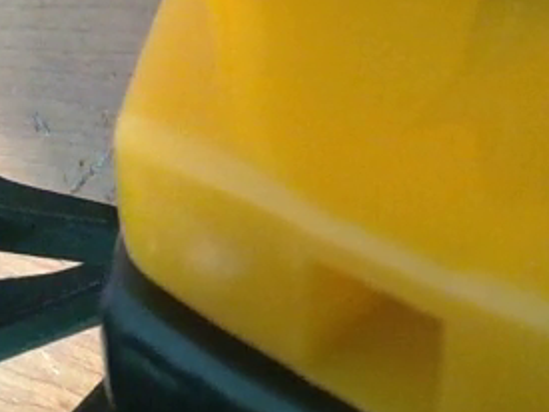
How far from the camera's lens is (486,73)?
2.48 inches

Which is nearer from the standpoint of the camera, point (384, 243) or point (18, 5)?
point (384, 243)

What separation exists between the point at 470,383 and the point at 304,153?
19mm

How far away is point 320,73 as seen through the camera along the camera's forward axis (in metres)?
0.063

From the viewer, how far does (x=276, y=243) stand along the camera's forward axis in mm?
54

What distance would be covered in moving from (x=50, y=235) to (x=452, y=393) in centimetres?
10.7

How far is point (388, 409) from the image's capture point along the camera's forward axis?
55mm

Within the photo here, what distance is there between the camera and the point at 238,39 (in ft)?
0.220

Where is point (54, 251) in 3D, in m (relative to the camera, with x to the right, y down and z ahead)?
(-0.041, 0.008, 0.148)

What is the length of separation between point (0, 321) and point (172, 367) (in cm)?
11.6

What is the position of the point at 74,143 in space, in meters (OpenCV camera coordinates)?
(-0.048, -0.015, 0.187)

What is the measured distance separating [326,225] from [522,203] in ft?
0.042

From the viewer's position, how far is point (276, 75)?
0.063 metres

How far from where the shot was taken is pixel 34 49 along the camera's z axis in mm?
185

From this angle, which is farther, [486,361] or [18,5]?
[18,5]

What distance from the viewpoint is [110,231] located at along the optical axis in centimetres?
14.6

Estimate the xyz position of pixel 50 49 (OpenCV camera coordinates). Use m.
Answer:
(-0.053, -0.037, 0.180)

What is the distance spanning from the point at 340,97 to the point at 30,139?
156 millimetres

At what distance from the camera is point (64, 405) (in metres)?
0.240

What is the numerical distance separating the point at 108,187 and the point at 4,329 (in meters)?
0.040

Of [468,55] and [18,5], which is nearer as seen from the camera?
[468,55]
